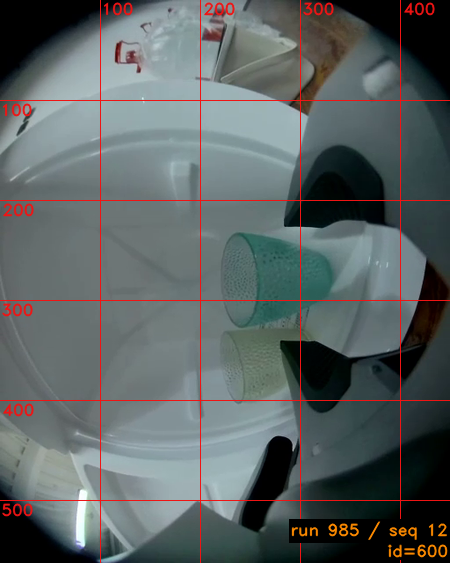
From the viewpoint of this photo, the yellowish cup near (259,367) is 10.5 cm away.
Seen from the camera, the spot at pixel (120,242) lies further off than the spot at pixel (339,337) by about 6.2 cm.
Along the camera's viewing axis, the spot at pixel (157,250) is 18.7 cm out.
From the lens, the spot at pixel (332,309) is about 11.4 cm away.
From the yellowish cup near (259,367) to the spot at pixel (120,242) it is 24.1 cm.
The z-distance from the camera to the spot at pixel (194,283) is 21.2 cm.
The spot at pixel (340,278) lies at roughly 10.6 cm from the camera.
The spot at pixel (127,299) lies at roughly 19.3 cm from the camera.
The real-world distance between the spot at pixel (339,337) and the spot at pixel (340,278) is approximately 6.3 cm.
